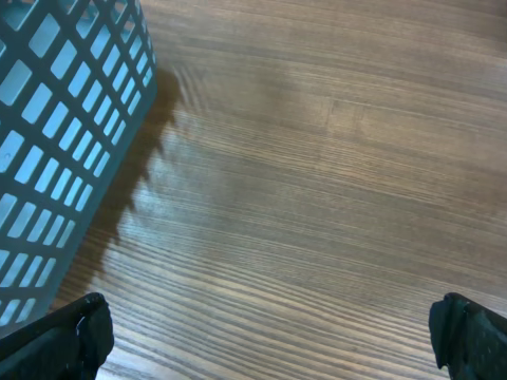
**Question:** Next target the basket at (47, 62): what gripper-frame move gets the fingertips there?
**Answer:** 14.8 centimetres left, 5.0 centimetres up, 16.2 centimetres forward

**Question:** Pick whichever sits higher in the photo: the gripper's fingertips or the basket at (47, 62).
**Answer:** the basket at (47, 62)

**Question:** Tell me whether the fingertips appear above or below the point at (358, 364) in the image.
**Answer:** above

